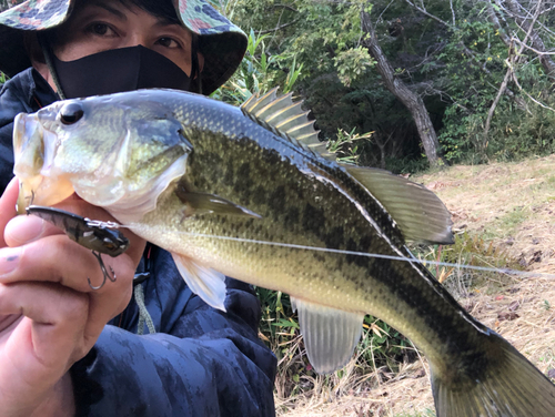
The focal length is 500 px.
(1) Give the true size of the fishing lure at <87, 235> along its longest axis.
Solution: 6.0 cm
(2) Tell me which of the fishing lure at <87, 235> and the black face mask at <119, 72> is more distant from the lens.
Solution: The black face mask
